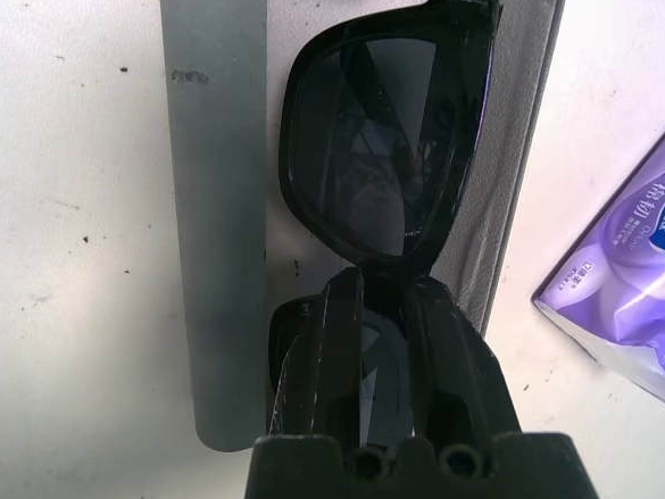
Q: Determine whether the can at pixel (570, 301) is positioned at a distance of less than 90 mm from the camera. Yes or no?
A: The camera can't see the can from here.
